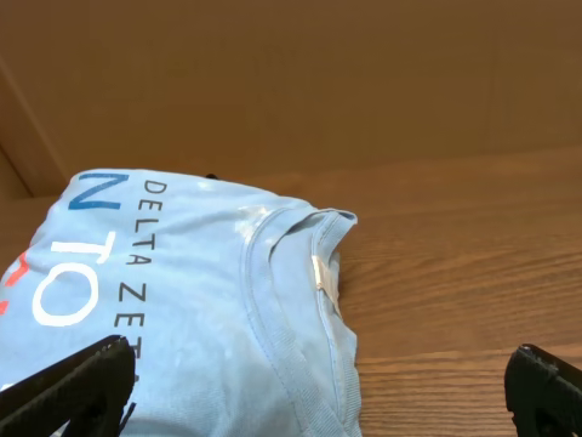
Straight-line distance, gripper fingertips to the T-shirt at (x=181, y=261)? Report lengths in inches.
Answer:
6.4
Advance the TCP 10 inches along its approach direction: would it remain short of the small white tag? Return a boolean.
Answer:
False
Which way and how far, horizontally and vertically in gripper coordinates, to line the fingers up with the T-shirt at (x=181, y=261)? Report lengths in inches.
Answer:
left: 3.3; down: 2.1
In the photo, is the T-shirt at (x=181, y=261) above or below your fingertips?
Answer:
Above
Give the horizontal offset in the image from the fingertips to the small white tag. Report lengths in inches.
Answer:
right: 0.1
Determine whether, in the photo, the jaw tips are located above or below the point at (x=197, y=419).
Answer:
Above
